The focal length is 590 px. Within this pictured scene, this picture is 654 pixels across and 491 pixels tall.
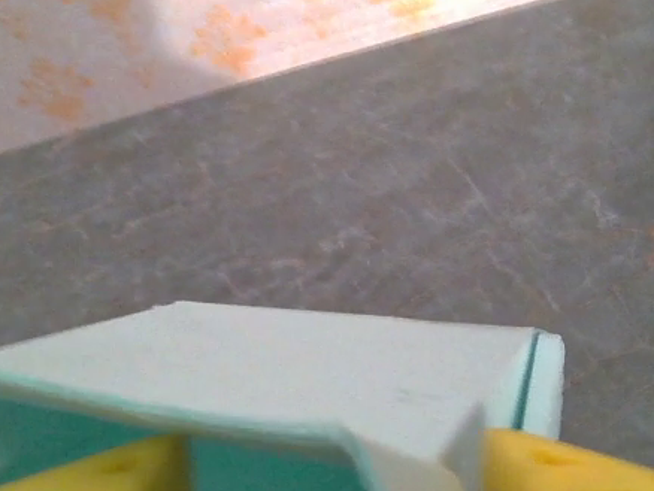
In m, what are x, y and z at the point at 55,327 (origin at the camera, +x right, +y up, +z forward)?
(-0.142, -0.043, 0.306)

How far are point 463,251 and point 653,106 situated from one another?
0.147 m

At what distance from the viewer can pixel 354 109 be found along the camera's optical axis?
39.2cm

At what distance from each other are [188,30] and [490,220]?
28.2 cm

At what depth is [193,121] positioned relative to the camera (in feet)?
1.441

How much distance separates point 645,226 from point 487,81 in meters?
0.160

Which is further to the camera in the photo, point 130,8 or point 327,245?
point 130,8

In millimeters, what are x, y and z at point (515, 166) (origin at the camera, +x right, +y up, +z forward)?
(100, 42, 309)

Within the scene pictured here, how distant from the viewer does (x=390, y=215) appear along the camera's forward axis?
0.305 m

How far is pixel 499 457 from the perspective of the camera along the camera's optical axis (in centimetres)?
8.4

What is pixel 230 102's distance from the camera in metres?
0.447

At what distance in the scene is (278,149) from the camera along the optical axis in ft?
1.242

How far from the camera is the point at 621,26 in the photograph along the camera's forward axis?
1.270 feet

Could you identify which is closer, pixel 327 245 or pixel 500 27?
pixel 327 245

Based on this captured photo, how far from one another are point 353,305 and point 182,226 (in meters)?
0.130

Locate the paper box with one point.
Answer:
[296,363]

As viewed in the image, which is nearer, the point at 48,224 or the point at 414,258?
the point at 414,258

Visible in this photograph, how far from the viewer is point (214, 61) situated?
17.86 inches
